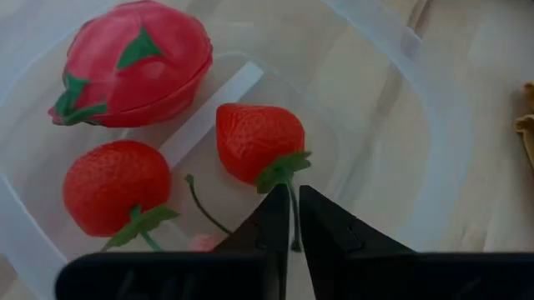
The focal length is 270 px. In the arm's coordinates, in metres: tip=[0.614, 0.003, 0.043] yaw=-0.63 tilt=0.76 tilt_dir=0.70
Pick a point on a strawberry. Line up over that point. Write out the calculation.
Strawberry: pixel (256, 142)
Where the gripper would land: (272, 214)
Error right in the picture ≈ -0.016 m
Error up in the picture ≈ 0.024 m
Picture right, in the arm's axes = (cos(yaw), sin(yaw)) = (cos(-0.63), sin(-0.63)) = (0.808, -0.589)
Picture up, in the arm's axes = (-sin(yaw), cos(yaw)) = (0.589, 0.808)
Move = error right * picture right + error up * picture up = -0.016 * (0.808, -0.589) + 0.024 * (0.589, 0.808) = (0.001, 0.029) m
Target = tip + move = (0.614, 0.003) + (0.001, 0.029) = (0.615, 0.032) m
Distance to move = sqrt(0.001^2 + 0.029^2) = 0.029 m
Lined up already (within 0.02 m)? 0.029 >= 0.02, so no
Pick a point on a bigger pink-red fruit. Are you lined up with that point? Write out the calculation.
Bigger pink-red fruit: pixel (137, 62)
Where the gripper would land: (272, 214)
Error right in the picture ≈ -0.066 m
Error up in the picture ≈ 0.048 m
Picture right, in the arm's axes = (cos(yaw), sin(yaw)) = (cos(-0.63), sin(-0.63)) = (0.808, -0.589)
Picture up, in the arm's axes = (-sin(yaw), cos(yaw)) = (0.589, 0.808)
Move = error right * picture right + error up * picture up = -0.066 * (0.808, -0.589) + 0.048 * (0.589, 0.808) = (-0.025, 0.078) m
Target = tip + move = (0.614, 0.003) + (-0.025, 0.078) = (0.589, 0.081) m
Distance to move = sqrt((-0.025)^2 + 0.078^2) = 0.082 m
Lined up (within 0.02 m)? 0.082 >= 0.02, so no
